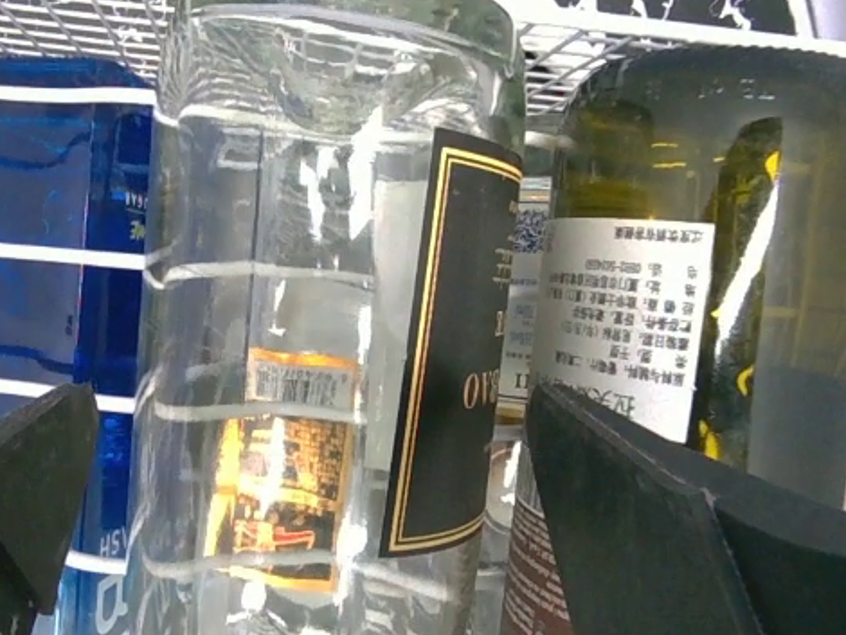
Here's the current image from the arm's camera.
Pulled directly away from the camera, would the blue bottle at (45, 164) lead the way ahead of the dark green wine bottle at (713, 263)?
Answer:
yes
In a top-to-bottom list of what's in the photo, would the blue bottle at (45, 164) be placed ahead of the dark green wine bottle at (713, 263)?
Answer:
yes
In a depth image where larger numbers mean farther from the camera, which would have the larger value, the blue bottle at (45, 164) or the dark green wine bottle at (713, 263)?
Answer:
the blue bottle
If the camera were rotated 180 degrees about its viewing axis, would the blue bottle at (45, 164) appear to the left of the gripper?
Answer:
no
Which object has less sideways clearance from the picture's right border, the dark green wine bottle at (713, 263) or the blue bottle at (45, 164)?
Answer:
the dark green wine bottle
